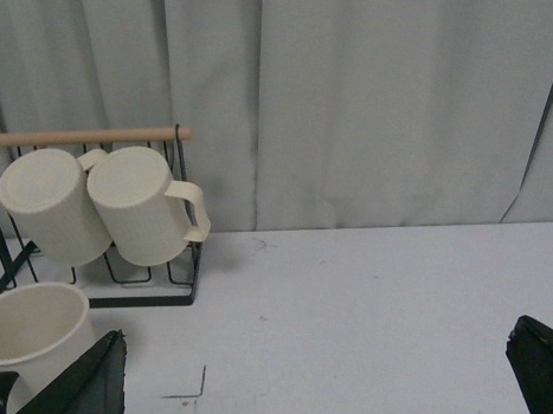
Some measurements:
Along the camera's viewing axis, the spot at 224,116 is 20.8 inches out.
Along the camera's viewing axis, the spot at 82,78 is 19.8 inches out.
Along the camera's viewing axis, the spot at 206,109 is 20.5 inches out.
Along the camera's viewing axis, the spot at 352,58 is 19.5 inches out.
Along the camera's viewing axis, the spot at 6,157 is 20.5 inches out.
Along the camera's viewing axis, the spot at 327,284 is 20.9 inches out.
